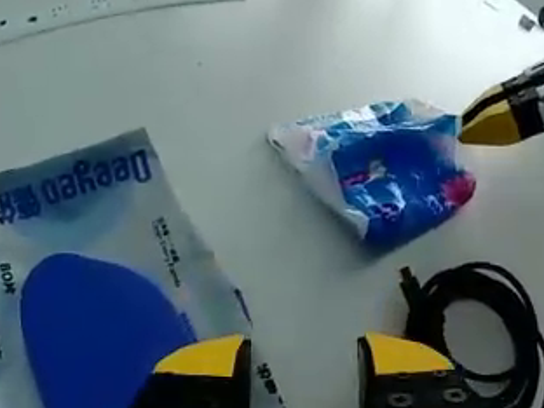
<question>Has the spot at pixel [461, 396] got more than 5 centimeters of space between it and the camera? Answer yes or no.</question>
<answer>yes</answer>
<question>What's the additional depth of the spot at pixel [468, 344] compared with the spot at pixel [208, 407]? Tell me briefly.</question>
<answer>The spot at pixel [468, 344] is farther by 10.7 centimeters.</answer>
<question>Estimate the real-world distance between the spot at pixel [117, 246] and the spot at pixel [208, 407]. Tell me briefly.</question>
<answer>Estimated: 10.6 centimeters.</answer>
<question>Can you tell how far the spot at pixel [220, 84] is from the camera? Tell me briefly.</question>
<answer>Looks like 26.2 centimeters.</answer>
<question>Where along the depth axis is the spot at pixel [114, 58], counting from the camera? Tell me briefly.</question>
<answer>It's roughly 25.2 centimeters from the lens.</answer>
